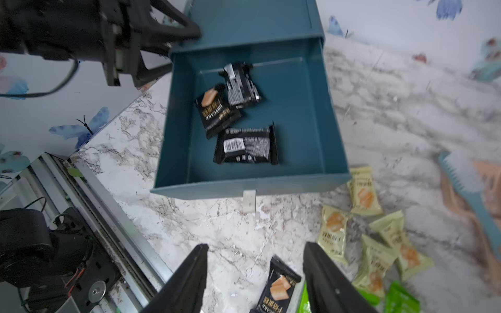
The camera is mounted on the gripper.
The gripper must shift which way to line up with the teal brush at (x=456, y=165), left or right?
Right.
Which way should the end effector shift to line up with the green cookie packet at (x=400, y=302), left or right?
Right.
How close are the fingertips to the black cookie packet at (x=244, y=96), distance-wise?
~7.6 in.
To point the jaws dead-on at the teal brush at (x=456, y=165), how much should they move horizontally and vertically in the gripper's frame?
Right: 13.7 in and down: 2.4 in.
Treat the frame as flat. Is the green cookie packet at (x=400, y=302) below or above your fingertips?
Below.
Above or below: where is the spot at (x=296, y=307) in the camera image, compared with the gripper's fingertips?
Below.
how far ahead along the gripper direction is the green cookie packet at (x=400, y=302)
~2.8 in.
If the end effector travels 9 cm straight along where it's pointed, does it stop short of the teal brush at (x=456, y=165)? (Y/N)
Y.
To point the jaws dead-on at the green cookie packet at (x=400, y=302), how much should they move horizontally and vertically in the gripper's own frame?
Right: 8.1 in and down: 7.5 in.
